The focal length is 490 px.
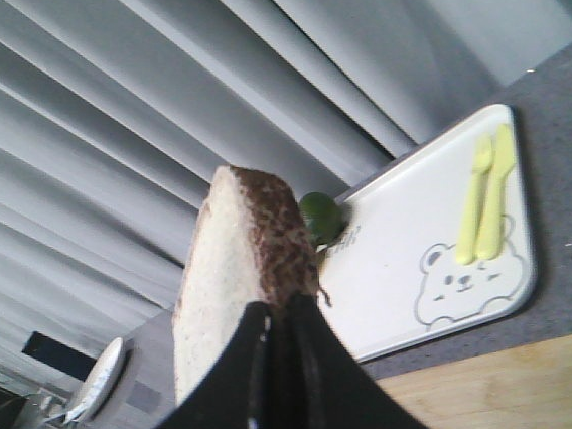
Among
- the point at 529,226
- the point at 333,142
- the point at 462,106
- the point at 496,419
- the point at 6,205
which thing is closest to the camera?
the point at 496,419

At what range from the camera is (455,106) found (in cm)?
64.2

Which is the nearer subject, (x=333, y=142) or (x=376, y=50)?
(x=376, y=50)

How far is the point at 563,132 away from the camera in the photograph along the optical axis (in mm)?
456

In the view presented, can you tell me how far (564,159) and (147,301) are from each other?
100.1 cm

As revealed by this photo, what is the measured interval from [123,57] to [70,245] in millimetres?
552

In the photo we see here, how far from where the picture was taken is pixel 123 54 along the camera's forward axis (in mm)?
690

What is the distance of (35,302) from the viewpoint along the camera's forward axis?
134.9cm

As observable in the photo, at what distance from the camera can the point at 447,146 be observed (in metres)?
0.59

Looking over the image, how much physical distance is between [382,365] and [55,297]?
1086 mm

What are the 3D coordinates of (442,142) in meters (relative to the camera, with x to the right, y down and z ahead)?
(0.186, -0.086, 0.592)

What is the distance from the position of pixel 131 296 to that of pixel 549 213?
1011 mm

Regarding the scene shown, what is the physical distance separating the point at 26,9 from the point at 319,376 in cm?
75.1

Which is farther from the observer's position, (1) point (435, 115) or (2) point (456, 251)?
(1) point (435, 115)

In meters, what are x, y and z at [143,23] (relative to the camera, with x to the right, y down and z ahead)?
(-0.195, -0.261, 0.672)

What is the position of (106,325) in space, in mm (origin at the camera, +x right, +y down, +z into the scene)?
(-489, 302, 1354)

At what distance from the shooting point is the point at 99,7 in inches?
26.00

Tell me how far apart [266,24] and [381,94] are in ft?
0.54

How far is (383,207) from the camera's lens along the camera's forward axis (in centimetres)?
62.9

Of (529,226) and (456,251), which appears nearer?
(529,226)

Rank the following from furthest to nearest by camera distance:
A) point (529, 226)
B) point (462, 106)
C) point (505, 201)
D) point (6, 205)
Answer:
1. point (6, 205)
2. point (462, 106)
3. point (505, 201)
4. point (529, 226)

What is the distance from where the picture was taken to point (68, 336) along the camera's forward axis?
146.0cm

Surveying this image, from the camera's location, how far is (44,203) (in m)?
1.01
